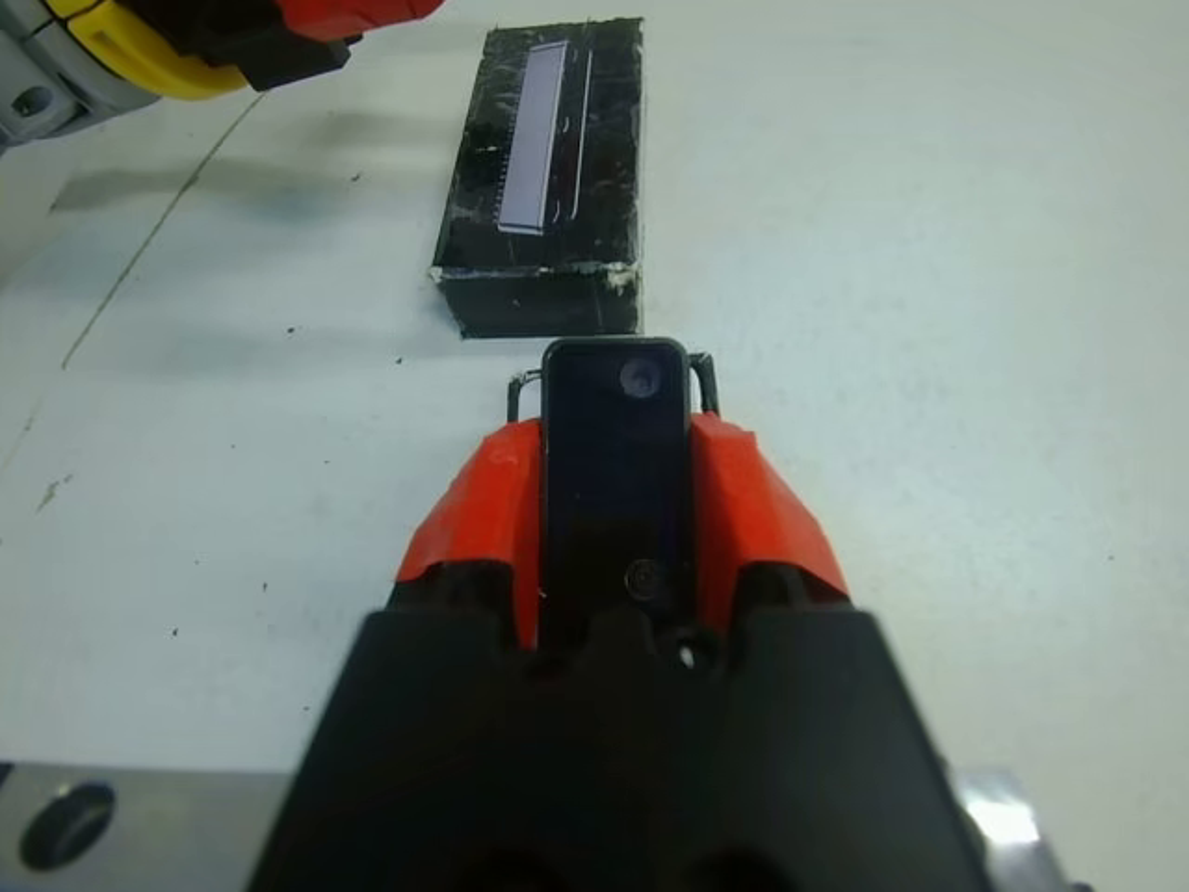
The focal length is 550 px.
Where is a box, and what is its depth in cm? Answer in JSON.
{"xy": [539, 240], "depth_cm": 14.5}
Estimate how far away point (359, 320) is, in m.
0.171
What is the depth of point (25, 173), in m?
0.217
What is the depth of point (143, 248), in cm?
19.2
